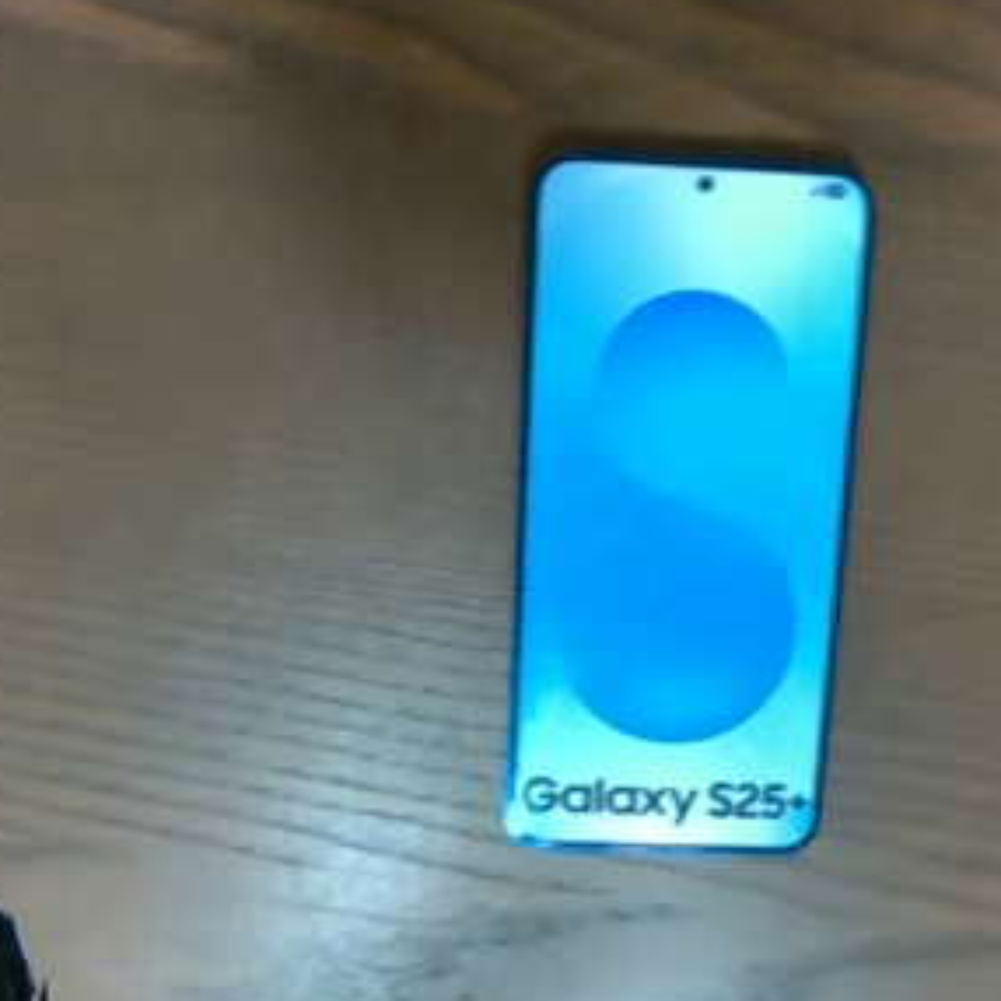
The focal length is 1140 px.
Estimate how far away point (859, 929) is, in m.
0.287
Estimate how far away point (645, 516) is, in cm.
25.6
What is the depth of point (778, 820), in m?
0.270
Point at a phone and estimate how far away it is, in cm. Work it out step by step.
Position in the image: (698, 246)
Endpoints: (674, 844), (706, 155)
Span in the image = √((706 − 674)² + (844 − 155)²) = 690 px
Real span ≈ 15.5 cm
Depth = focal length × real span / span in the image = 1140 × 15.5 / 690 = 25.6 cm
